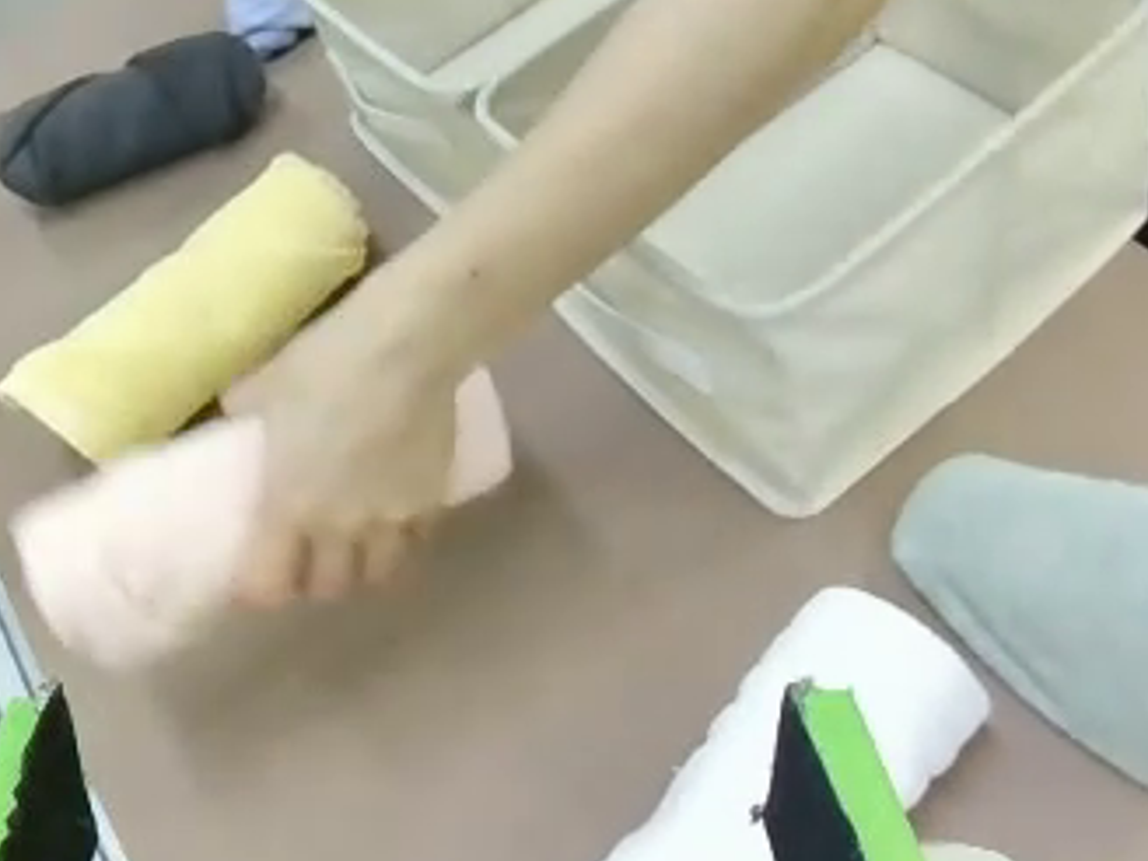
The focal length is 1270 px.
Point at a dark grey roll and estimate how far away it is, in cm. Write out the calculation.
Position in the image: (183, 99)
Opposite edges: (111, 75), (148, 169)
Apparent span = √((148 − 111)² + (169 − 75)²) = 101 px
Real span ≈ 7.3 cm
Depth = focal length × real span ÷ apparent span = 1270 × 7.3 ÷ 101 = 91.8 cm
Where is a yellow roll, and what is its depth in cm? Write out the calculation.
Position in the image: (215, 309)
Opposite edges: (56, 428), (351, 197)
Apparent span = √((351 − 56)² + (428 − 197)²) = 375 px
Real span ≈ 21.5 cm
Depth = focal length × real span ÷ apparent span = 1270 × 21.5 ÷ 375 = 72.8 cm
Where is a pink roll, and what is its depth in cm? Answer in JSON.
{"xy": [131, 554], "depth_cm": 52.5}
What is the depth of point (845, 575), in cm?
54.6
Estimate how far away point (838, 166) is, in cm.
68.1
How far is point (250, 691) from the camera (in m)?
0.623
